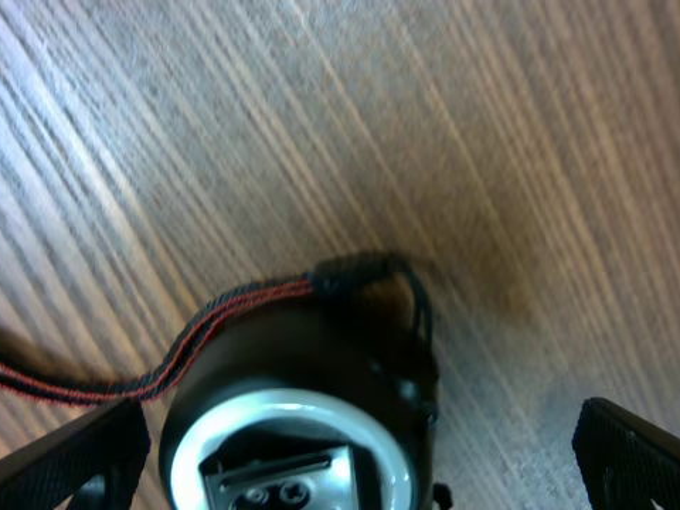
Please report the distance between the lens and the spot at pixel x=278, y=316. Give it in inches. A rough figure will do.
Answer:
4 in.
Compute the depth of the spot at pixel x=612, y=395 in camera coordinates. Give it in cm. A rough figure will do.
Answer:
It's about 12 cm away.
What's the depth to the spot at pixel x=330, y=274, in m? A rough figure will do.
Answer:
Somewhere near 0.11 m.
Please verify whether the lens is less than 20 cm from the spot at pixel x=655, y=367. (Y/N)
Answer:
Y
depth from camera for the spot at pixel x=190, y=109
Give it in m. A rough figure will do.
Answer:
Around 0.10 m.
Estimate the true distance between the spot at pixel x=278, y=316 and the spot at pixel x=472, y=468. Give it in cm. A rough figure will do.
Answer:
I'd say 7 cm.
